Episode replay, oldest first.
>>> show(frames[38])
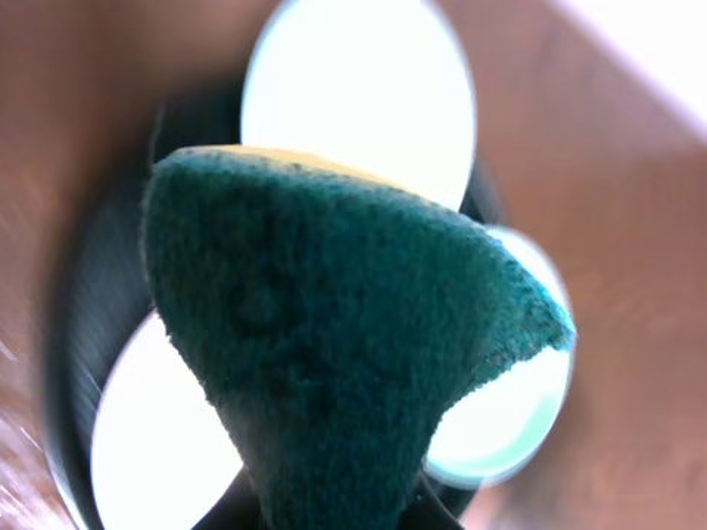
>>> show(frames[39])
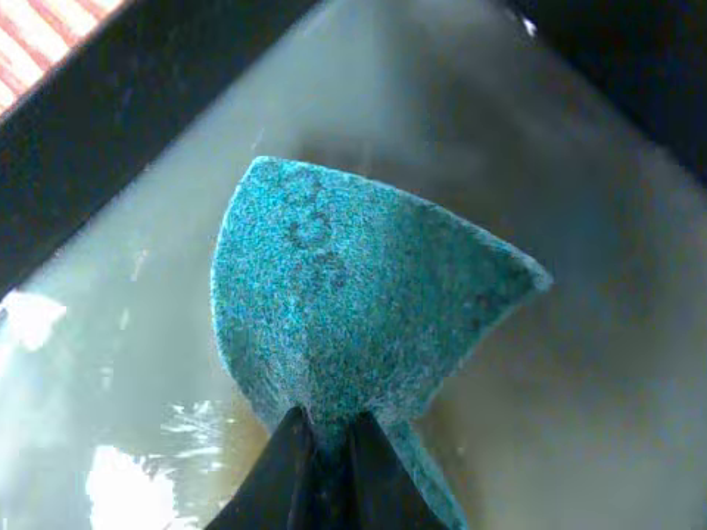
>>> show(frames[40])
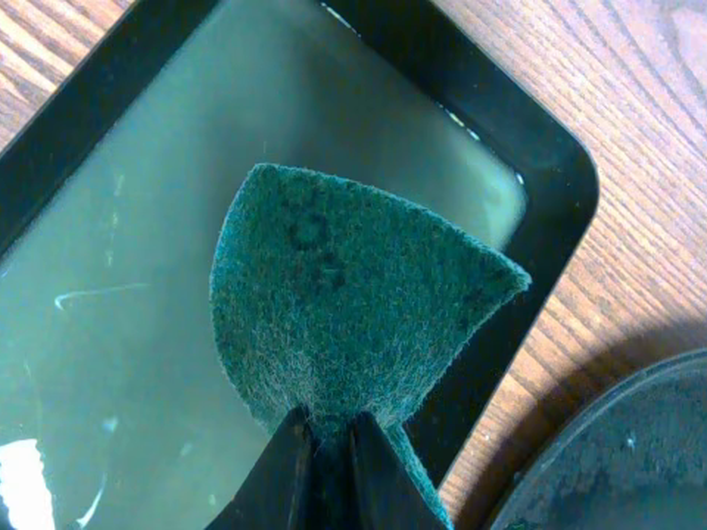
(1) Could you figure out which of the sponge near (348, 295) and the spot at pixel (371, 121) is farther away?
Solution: spot at pixel (371, 121)
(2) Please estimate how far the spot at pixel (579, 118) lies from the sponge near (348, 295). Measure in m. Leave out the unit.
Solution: 0.222
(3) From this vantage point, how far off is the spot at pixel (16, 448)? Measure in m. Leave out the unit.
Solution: 0.167
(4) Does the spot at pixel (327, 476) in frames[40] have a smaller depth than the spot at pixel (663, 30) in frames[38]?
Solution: yes
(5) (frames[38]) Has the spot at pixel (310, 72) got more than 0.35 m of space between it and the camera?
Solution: no
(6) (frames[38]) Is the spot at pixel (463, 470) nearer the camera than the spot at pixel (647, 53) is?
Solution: yes
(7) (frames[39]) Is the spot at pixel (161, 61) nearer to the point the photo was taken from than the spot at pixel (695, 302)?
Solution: yes
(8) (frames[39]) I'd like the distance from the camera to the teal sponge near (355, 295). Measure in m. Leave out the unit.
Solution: 0.094
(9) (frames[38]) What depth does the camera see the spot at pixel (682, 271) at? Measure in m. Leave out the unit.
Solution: 0.694
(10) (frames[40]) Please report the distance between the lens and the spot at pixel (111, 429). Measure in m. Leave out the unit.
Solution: 0.178
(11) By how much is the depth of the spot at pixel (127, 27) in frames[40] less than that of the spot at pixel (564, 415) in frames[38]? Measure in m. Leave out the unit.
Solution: 0.351
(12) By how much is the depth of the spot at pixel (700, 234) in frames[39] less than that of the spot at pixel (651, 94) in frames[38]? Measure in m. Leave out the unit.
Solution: 0.494
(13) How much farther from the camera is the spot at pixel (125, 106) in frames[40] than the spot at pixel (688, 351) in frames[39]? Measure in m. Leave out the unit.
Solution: 0.050
